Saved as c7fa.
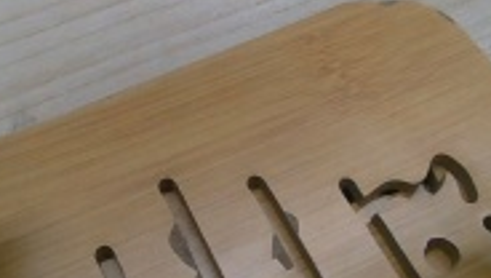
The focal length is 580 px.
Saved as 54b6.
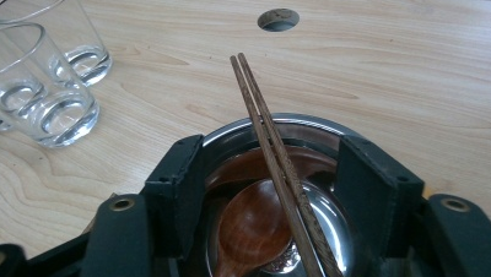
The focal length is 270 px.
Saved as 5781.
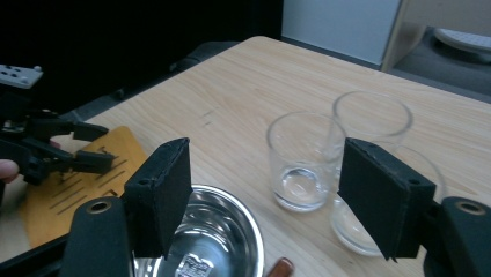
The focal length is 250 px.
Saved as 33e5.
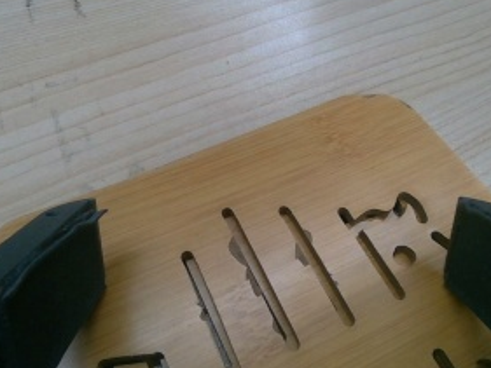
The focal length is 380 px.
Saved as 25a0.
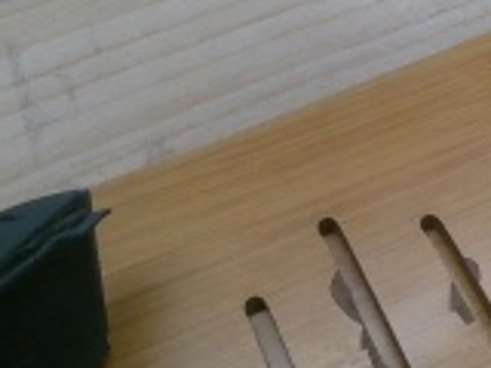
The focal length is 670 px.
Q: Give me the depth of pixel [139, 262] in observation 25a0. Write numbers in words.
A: Eleven centimetres
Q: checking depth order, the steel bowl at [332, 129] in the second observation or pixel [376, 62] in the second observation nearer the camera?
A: The steel bowl at [332, 129] in the second observation
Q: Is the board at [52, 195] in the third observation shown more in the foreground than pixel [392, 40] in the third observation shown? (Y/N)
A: Y
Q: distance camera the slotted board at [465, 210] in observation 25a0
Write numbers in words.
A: Eleven centimetres
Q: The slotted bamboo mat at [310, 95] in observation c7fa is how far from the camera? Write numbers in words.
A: Twelve centimetres
